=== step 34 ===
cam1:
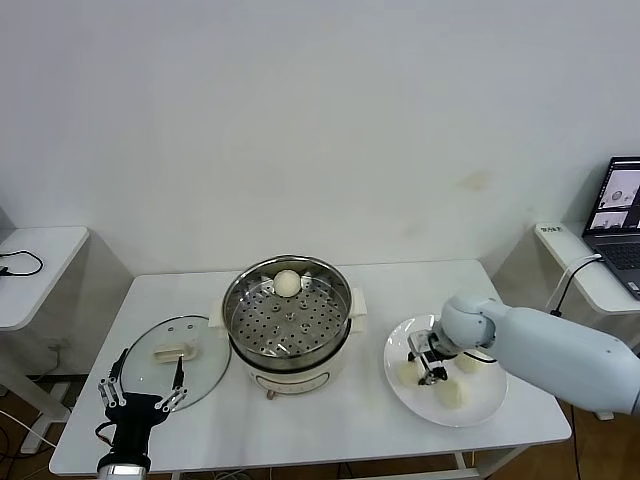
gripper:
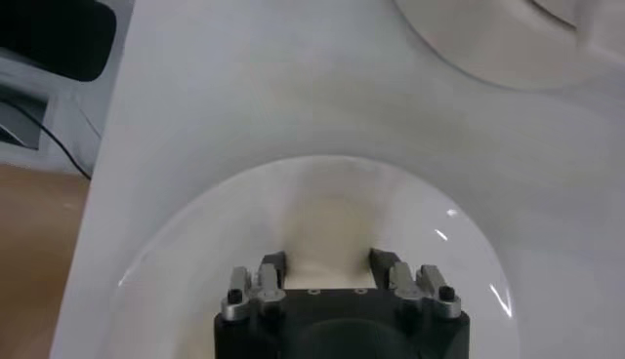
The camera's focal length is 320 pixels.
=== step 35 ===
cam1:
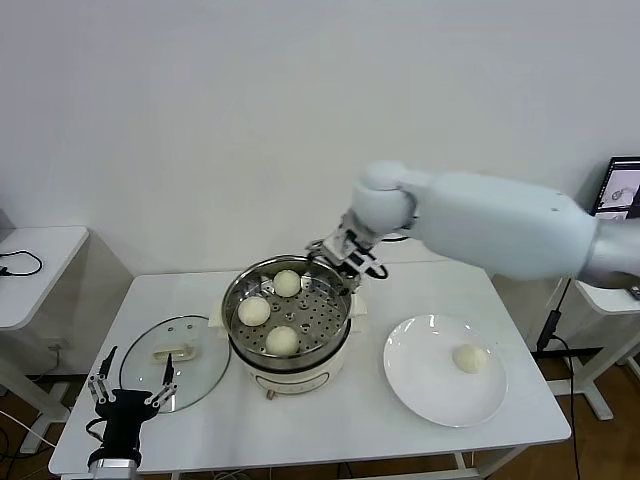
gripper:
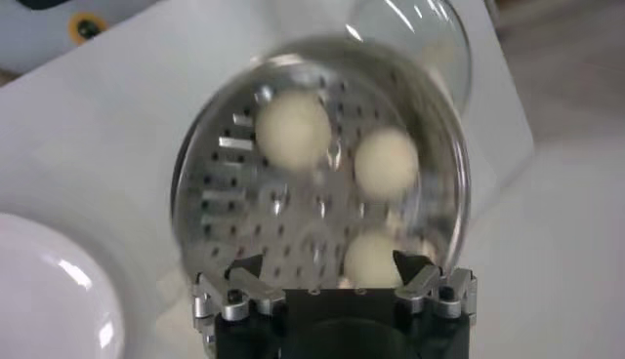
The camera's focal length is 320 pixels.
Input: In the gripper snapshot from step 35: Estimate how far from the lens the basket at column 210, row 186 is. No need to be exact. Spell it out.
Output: Twelve inches
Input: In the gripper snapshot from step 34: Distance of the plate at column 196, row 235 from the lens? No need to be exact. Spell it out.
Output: Nine inches
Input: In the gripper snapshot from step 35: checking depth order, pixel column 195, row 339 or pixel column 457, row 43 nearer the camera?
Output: Pixel column 195, row 339
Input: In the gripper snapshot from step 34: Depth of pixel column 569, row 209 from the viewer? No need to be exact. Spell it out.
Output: Eleven inches
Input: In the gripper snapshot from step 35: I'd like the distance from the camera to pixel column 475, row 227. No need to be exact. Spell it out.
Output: Twenty-six inches
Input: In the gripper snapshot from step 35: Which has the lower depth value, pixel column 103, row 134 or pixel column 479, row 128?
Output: Pixel column 103, row 134
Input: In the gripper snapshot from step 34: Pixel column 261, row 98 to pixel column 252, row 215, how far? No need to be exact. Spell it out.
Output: Three inches
